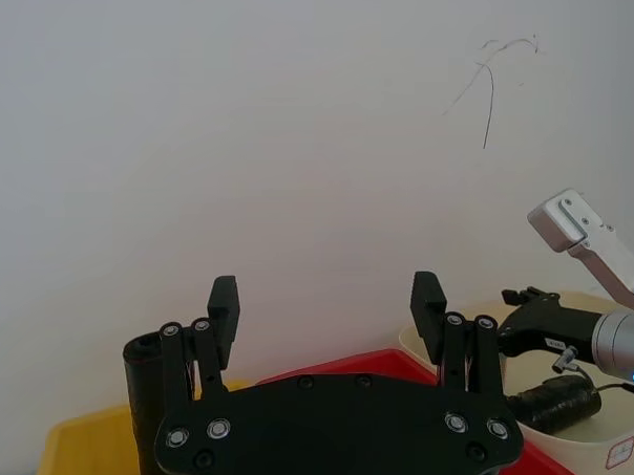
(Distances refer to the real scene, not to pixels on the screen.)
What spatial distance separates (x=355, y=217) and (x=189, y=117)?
21.2 centimetres

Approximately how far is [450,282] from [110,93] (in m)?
0.473

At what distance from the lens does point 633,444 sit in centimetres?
33.1

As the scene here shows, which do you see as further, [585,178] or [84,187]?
[585,178]

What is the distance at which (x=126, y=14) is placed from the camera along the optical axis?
34.2 centimetres

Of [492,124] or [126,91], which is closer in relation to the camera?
[126,91]

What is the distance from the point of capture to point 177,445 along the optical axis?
101 mm

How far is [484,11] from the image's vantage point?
47.7 cm

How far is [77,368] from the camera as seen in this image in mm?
399

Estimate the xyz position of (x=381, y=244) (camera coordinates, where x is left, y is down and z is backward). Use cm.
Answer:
(-8.0, 0.9, -51.1)

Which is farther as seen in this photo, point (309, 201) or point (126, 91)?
point (309, 201)

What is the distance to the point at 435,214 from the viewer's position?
1.757 ft

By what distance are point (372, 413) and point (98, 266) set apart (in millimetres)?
347

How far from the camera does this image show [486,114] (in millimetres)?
516

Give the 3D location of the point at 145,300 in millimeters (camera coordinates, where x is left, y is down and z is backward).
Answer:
(168, 62, -401)

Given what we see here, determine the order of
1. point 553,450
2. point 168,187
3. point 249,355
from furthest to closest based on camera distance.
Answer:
1. point 249,355
2. point 168,187
3. point 553,450

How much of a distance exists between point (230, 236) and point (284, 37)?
0.202 meters

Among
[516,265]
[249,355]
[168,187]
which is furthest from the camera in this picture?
[516,265]

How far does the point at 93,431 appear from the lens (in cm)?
38.4

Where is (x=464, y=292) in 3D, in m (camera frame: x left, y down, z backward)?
(-0.214, 0.079, -0.600)

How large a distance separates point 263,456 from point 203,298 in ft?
1.123

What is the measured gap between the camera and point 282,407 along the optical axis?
110mm

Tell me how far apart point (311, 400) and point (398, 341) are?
471 millimetres
